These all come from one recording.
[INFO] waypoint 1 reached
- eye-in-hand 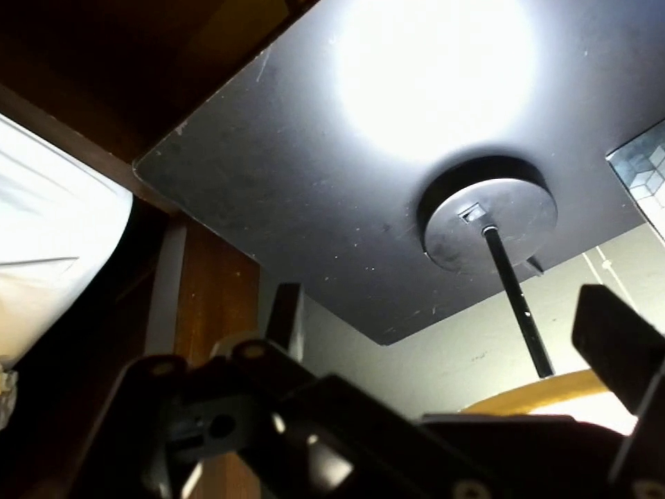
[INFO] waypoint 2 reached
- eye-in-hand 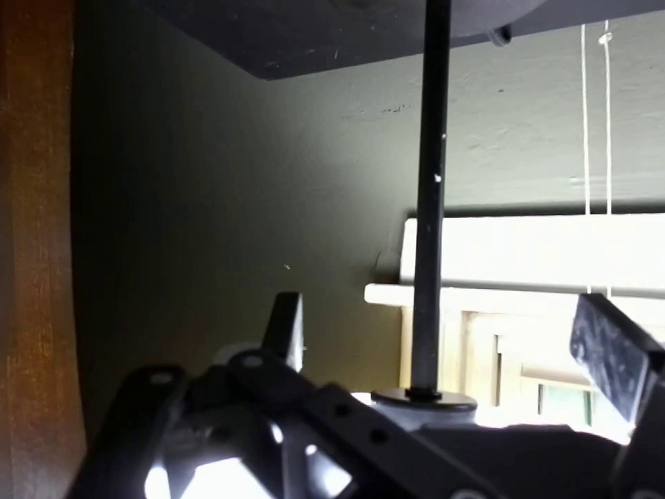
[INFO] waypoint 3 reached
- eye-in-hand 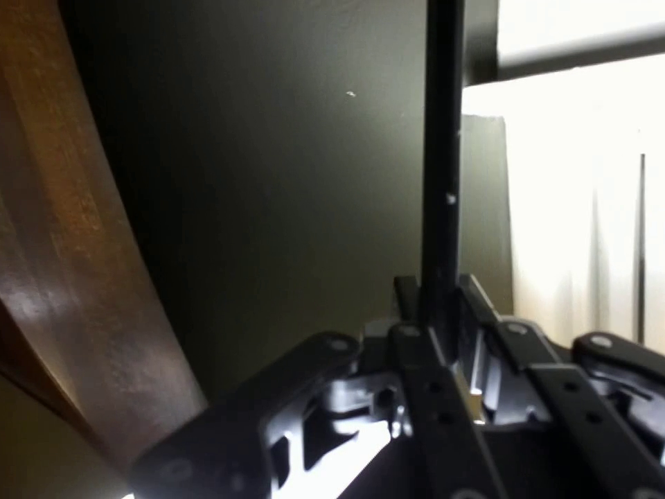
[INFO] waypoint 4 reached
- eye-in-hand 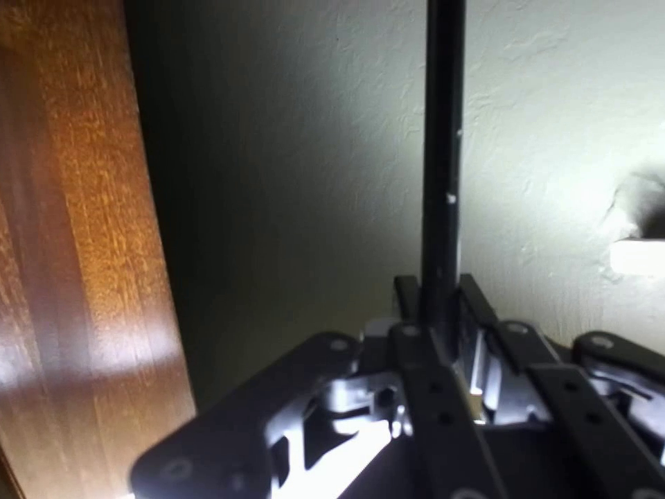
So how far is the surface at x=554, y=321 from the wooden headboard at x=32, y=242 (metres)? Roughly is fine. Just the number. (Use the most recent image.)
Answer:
0.32
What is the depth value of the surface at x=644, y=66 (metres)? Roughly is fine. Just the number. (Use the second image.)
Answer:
0.37
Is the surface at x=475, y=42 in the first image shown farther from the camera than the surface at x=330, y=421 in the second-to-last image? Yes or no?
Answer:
yes
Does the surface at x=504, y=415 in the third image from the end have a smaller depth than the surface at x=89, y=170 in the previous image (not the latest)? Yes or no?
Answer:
no
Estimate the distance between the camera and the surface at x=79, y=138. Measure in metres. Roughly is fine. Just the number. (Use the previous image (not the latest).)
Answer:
0.35
